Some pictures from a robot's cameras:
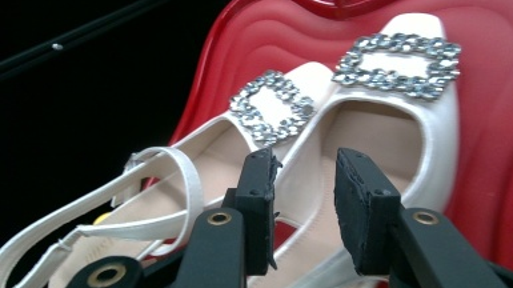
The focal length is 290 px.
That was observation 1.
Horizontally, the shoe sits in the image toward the right.
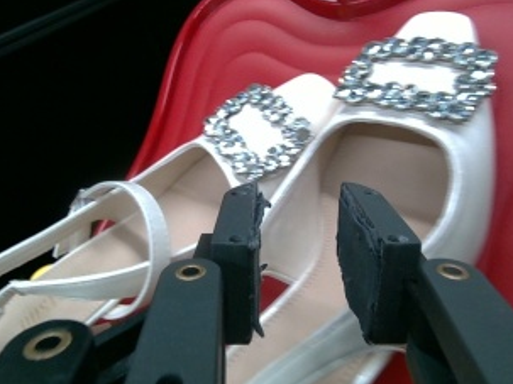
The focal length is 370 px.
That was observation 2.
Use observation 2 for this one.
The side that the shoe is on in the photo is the right.
